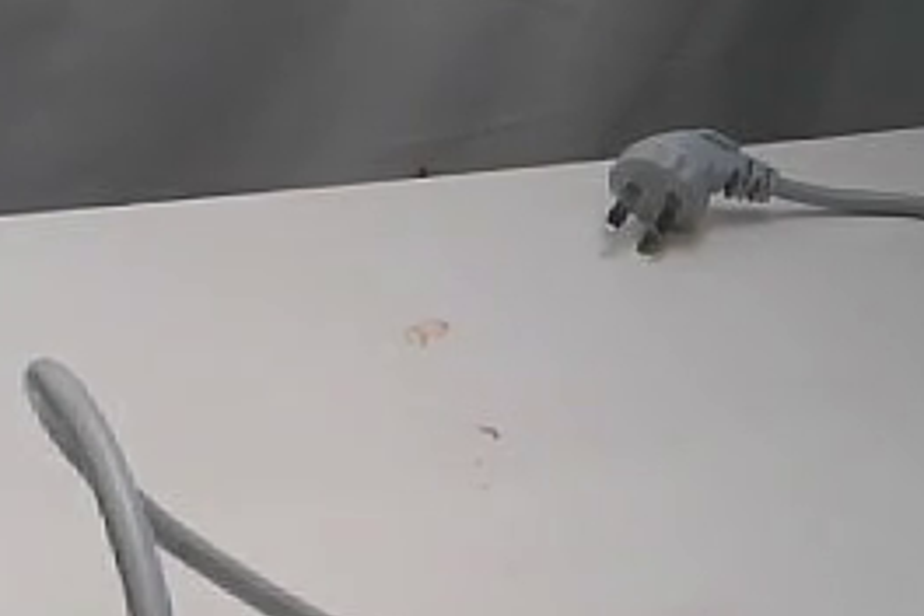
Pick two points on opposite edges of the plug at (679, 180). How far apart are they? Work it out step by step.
Real span ≈ 5.4 cm
Opposite edges: (605, 213), (747, 152)
Span in the image = √((747 - 605)² + (213 - 152)²) = 155 px
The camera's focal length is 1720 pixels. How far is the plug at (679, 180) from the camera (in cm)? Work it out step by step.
Distance = focal length × real span / span in the image = 1720 × 5.4 / 155 = 59.9 cm
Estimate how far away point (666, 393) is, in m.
0.531
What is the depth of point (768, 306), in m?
0.573
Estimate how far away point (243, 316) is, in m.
0.595
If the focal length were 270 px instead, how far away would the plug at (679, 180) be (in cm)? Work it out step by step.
Distance = focal length × real span / span in the image = 270 × 5.4 / 155 = 9.4 cm
